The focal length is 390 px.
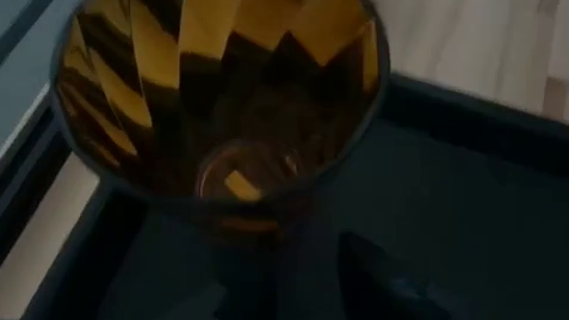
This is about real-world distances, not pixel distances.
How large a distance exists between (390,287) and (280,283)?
11.3 centimetres

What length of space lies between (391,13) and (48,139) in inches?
8.41

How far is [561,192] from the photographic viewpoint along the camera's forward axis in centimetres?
19.7

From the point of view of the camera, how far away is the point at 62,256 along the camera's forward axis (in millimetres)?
176

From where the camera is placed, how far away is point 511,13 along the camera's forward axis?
25.2cm

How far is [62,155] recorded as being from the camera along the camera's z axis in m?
0.199

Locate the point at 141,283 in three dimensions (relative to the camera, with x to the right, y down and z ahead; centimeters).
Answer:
(-6.7, 5.8, 17.6)

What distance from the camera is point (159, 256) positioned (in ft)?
0.595

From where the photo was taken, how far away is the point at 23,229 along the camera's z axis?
18.2cm

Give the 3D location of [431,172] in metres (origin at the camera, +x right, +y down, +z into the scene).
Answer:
(0.076, 0.007, 0.200)

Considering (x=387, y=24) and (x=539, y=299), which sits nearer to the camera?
(x=539, y=299)

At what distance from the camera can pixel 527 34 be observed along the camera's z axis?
0.806ft

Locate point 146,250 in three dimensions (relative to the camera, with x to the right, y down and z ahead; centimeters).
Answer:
(-6.7, 4.3, 18.2)

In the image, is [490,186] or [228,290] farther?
[490,186]

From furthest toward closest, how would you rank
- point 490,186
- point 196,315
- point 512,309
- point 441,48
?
point 441,48 > point 490,186 > point 512,309 > point 196,315

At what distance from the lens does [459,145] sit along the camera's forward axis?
207 mm

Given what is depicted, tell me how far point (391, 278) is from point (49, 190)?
18.1cm

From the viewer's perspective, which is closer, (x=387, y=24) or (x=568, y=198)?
(x=568, y=198)

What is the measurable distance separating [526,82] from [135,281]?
24.1 centimetres

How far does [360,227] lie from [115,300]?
12.1 cm

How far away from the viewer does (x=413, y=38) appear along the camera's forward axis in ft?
0.794

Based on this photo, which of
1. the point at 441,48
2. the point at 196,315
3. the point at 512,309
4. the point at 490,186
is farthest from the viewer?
the point at 441,48

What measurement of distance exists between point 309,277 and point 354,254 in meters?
0.095
